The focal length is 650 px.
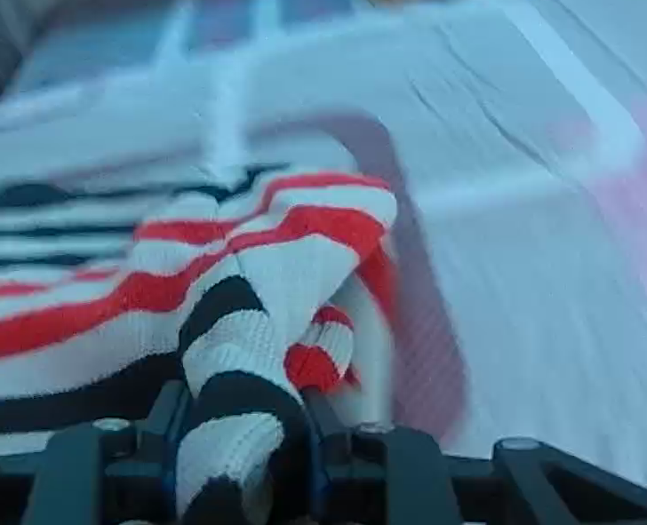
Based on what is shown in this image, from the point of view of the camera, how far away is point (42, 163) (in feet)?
1.437

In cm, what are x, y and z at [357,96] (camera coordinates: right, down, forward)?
(2.3, -10.8, 42.2)

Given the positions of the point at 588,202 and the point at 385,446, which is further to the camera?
the point at 588,202

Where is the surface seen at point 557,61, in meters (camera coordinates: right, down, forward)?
(0.158, -0.131, 0.408)

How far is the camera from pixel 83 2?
1.644 m

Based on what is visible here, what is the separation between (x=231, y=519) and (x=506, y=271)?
21.5 centimetres

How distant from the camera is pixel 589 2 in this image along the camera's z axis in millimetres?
456

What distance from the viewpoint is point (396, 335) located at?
27.4 cm

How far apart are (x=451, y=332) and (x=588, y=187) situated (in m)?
0.115

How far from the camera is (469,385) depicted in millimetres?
249

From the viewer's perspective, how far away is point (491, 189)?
330mm

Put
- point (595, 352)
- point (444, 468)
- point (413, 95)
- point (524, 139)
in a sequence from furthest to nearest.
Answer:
point (413, 95), point (524, 139), point (595, 352), point (444, 468)

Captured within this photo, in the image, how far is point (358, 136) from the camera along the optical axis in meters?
0.388

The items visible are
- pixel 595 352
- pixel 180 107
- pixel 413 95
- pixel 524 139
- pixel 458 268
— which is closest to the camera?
pixel 595 352

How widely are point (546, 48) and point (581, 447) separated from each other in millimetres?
300

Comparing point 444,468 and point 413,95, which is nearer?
point 444,468

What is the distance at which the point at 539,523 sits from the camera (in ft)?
0.234

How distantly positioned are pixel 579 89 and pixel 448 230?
0.493ft

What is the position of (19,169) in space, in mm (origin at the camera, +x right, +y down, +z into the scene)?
(-218, -67, 439)

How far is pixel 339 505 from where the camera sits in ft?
0.310

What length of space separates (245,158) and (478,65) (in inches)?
6.66

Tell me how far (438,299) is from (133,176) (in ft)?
0.718

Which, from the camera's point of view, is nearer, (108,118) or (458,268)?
(458,268)
